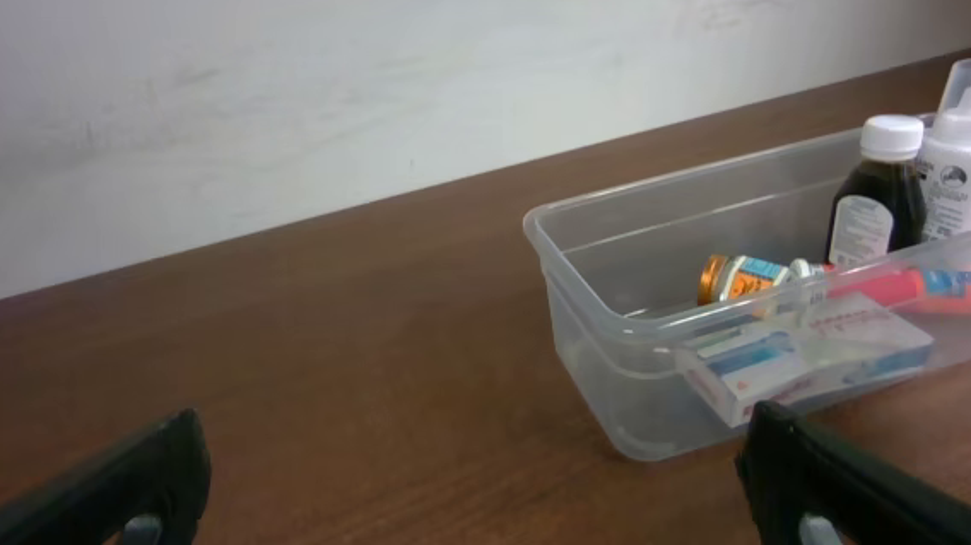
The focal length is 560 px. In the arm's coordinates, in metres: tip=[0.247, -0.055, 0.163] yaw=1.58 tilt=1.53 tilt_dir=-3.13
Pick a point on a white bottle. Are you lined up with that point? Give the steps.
White bottle: pixel (966, 163)
Spot straight below the gripper: below the picture
Error right in the picture ~ 0.283 m
Error up in the picture ~ 0.244 m
Picture right, in the arm's axes = (cos(yaw), sin(yaw)) = (cos(1.58), sin(1.58)) = (-0.009, 1.000)
Picture up, in the arm's axes = (-sin(yaw), cos(yaw)) = (-1.000, -0.009)
Move = error right * picture right + error up * picture up = 0.283 * (-0.009, 1.000) + 0.244 * (-1.000, -0.009) = (-0.247, 0.281) m
Goal = tip + move = (0.247, -0.055) + (-0.247, 0.281) = (0.000, 0.226) m
Length of the move = sqrt((-0.247)**2 + 0.281**2) = 0.374 m
Lined up (within 0.02 m)? 0.374 >= 0.02, so no
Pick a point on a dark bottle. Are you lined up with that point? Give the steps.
Dark bottle: pixel (879, 209)
Spot straight below the gripper: below the picture
Error right in the picture ~ 0.244 m
Error up in the picture ~ 0.253 m
Picture right, in the arm's axes = (cos(yaw), sin(yaw)) = (cos(1.58), sin(1.58)) = (-0.009, 1.000)
Picture up, in the arm's axes = (-sin(yaw), cos(yaw)) = (-1.000, -0.009)
Move = error right * picture right + error up * picture up = 0.244 * (-0.009, 1.000) + 0.253 * (-1.000, -0.009) = (-0.255, 0.242) m
Goal = tip + move = (0.247, -0.055) + (-0.255, 0.242) = (-0.008, 0.187) m
Length of the move = sqrt((-0.255)**2 + 0.242**2) = 0.352 m
Lined up (within 0.02 m)? 0.352 >= 0.02, so no
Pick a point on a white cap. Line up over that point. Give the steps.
White cap: pixel (891, 140)
Spot straight below the gripper: below the picture
Error right in the picture ~ 0.246 m
Error up in the picture ~ 0.259 m
Picture right, in the arm's axes = (cos(yaw), sin(yaw)) = (cos(1.58), sin(1.58)) = (-0.009, 1.000)
Picture up, in the arm's axes = (-sin(yaw), cos(yaw)) = (-1.000, -0.009)
Move = error right * picture right + error up * picture up = 0.246 * (-0.009, 1.000) + 0.259 * (-1.000, -0.009) = (-0.261, 0.244) m
Goal = tip + move = (0.247, -0.055) + (-0.261, 0.244) = (-0.014, 0.189) m
Length of the move = sqrt((-0.261)**2 + 0.244**2) = 0.357 m
Lined up to begin with (within 0.02 m)? 0.357 >= 0.02, so no
